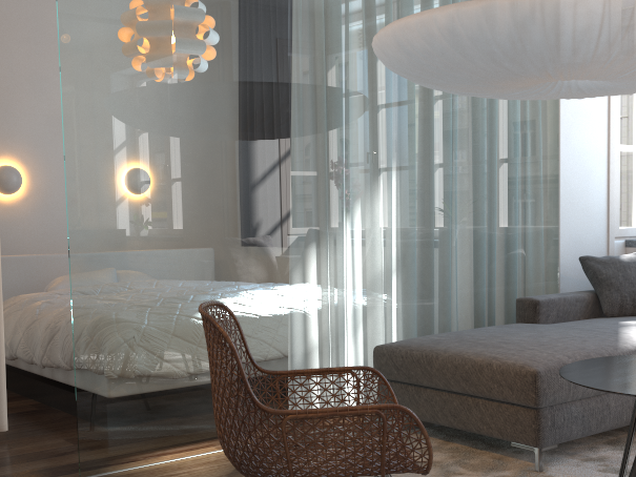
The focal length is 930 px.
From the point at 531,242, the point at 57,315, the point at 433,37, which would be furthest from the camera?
the point at 531,242

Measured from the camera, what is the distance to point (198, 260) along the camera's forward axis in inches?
152

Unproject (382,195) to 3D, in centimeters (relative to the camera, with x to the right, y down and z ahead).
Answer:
(31, -20, 445)

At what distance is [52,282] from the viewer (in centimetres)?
627

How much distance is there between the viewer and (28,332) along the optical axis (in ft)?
16.1

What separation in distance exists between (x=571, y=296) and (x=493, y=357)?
1.28 meters

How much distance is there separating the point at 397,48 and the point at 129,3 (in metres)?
1.11

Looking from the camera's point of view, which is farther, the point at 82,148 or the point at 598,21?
the point at 82,148

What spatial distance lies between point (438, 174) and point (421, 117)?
30 centimetres

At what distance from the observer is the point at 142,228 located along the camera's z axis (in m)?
3.72

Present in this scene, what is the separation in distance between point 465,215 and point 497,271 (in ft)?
1.27

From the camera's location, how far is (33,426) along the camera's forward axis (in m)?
4.54

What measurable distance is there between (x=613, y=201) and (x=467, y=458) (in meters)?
2.46

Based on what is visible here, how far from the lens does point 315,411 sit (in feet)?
8.58

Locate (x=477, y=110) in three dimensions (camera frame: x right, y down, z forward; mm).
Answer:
(829, -659, 4834)

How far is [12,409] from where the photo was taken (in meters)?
4.96

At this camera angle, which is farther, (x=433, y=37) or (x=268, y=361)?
(x=268, y=361)

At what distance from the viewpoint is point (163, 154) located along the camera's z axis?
377 cm

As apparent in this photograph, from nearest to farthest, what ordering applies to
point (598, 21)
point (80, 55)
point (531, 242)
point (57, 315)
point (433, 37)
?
point (598, 21)
point (433, 37)
point (80, 55)
point (57, 315)
point (531, 242)

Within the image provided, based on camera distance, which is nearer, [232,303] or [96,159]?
[96,159]

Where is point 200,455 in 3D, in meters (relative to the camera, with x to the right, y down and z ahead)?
(-0.49, 0.91, 3.86)

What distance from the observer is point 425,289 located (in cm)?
463

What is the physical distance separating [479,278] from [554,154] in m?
0.90
